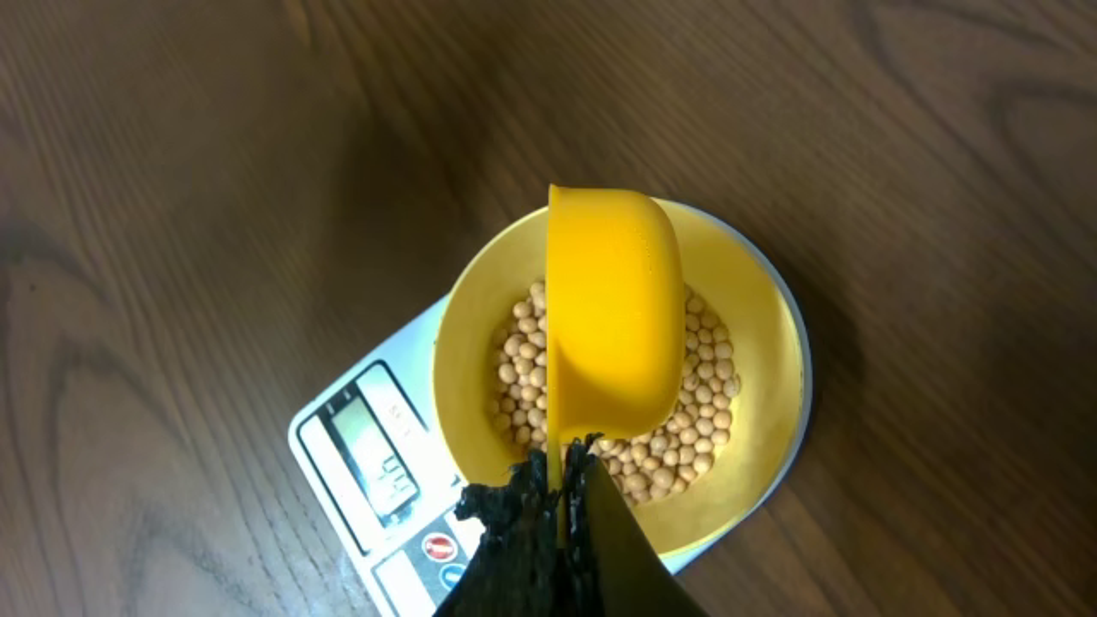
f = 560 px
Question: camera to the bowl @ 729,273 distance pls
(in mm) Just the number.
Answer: 194

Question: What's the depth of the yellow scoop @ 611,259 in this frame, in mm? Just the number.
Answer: 116

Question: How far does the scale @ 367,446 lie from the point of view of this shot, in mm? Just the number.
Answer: 252

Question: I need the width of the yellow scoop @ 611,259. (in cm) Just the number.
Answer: 2.9

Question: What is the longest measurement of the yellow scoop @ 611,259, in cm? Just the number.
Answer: 5.5

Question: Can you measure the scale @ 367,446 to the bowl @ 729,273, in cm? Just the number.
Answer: 17.3

